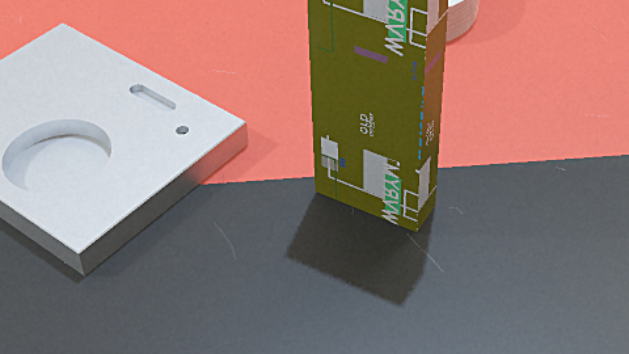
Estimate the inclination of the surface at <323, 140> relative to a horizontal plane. 90°.
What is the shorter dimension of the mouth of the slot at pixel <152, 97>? 0.6 centimetres.
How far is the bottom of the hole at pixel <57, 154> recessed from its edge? 0.8 centimetres.
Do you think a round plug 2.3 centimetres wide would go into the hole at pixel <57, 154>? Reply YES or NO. YES.
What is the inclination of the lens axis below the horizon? 45°.
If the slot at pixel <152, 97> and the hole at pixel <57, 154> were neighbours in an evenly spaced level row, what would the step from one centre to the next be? 4.5 centimetres.
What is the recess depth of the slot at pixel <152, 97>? 0.3 centimetres.
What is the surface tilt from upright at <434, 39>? 0°.
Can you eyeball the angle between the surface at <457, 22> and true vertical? 0°.
